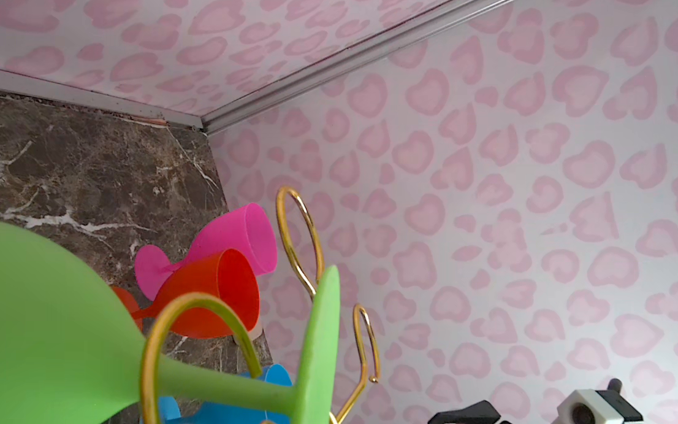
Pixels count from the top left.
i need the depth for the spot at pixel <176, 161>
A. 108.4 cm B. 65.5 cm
B

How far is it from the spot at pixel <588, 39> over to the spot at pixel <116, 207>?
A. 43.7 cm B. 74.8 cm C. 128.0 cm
B

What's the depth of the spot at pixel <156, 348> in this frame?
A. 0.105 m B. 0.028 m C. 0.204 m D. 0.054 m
A

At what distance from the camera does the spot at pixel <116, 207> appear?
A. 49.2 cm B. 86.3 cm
A

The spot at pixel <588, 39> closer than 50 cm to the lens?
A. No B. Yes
A

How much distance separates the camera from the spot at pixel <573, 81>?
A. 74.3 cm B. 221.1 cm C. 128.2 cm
A

